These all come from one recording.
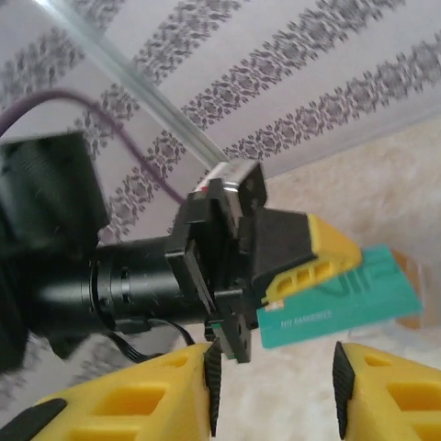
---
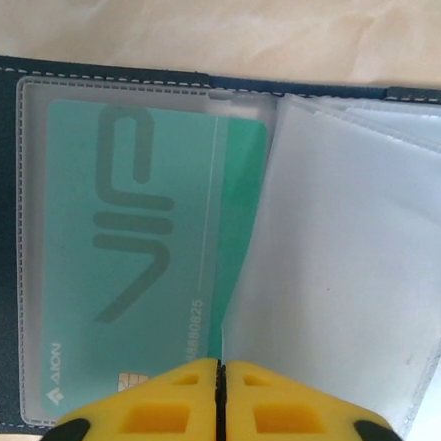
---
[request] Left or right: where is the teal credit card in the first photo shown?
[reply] Right
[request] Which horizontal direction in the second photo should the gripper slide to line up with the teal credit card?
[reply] Left
